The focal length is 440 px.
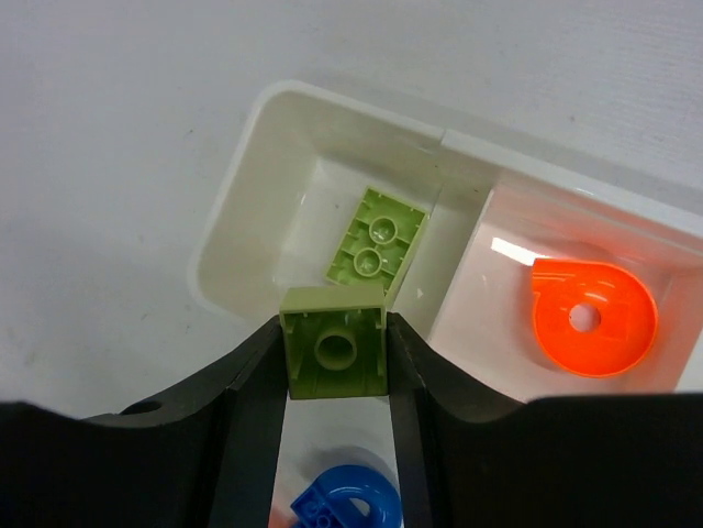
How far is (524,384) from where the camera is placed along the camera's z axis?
20.2 centimetres

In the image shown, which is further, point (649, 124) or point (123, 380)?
point (123, 380)

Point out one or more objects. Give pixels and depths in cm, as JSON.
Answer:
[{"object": "orange round lego", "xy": [592, 316], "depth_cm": 17.8}, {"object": "lime green square lego", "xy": [335, 354], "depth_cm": 14.3}, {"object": "white tray", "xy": [236, 209], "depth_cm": 18.5}]

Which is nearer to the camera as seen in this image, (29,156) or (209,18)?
(209,18)

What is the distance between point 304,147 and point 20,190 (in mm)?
200

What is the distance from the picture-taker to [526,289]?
20.1 cm

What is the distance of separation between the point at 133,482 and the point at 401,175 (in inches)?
7.13

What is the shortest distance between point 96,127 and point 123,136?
2.2 cm

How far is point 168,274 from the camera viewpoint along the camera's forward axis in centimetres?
24.8

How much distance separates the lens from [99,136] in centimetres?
26.4

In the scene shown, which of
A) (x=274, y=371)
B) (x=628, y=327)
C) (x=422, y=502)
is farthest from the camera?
(x=628, y=327)

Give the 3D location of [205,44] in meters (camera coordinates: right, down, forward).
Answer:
(-0.086, -0.130, 0.251)

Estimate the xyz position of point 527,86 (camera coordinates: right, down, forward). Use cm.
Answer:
(8.5, -8.8, 21.0)

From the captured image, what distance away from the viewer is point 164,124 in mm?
254

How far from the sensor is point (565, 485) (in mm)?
31

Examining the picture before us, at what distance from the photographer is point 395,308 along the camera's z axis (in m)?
0.22

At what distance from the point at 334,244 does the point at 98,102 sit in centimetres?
17.8

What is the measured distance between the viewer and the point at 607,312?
17.7 centimetres
